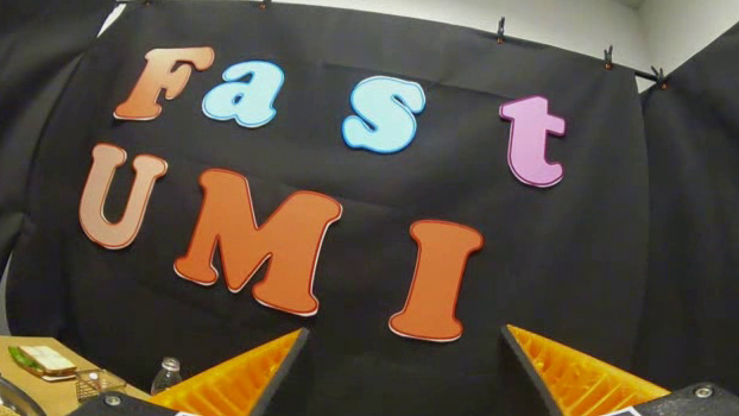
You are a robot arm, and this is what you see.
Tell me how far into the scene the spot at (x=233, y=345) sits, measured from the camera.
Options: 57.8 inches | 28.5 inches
28.5 inches
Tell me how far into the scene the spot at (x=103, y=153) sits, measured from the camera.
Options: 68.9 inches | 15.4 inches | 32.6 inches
32.6 inches
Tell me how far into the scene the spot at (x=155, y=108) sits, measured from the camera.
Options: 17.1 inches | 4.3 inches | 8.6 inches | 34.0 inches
34.0 inches
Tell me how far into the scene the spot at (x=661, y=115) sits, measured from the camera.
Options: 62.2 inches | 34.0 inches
34.0 inches
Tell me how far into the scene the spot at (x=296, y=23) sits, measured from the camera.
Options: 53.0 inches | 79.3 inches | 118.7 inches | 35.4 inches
35.4 inches
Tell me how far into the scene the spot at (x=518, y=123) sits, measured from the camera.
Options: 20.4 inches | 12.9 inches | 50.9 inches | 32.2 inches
32.2 inches
